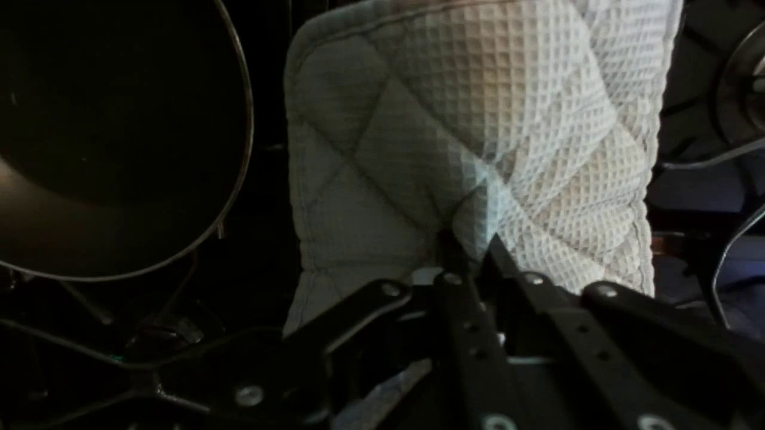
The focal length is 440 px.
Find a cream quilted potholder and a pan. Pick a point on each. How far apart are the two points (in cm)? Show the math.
Cream quilted potholder: at (474, 105), depth ≈ 14.7 cm
Pan: at (126, 93), depth ≈ 24.6 cm
Gap in the image plane ≈ 17.8 cm
Depth gap = 24.6 - 14.7 = 9.9 cm
Total distance = √(gap in the image plane² + depth gap²) = √(17.8² + 9.9²) = 20.4 cm
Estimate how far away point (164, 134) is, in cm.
25.4
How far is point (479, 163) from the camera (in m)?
0.153
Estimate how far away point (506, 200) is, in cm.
15.9
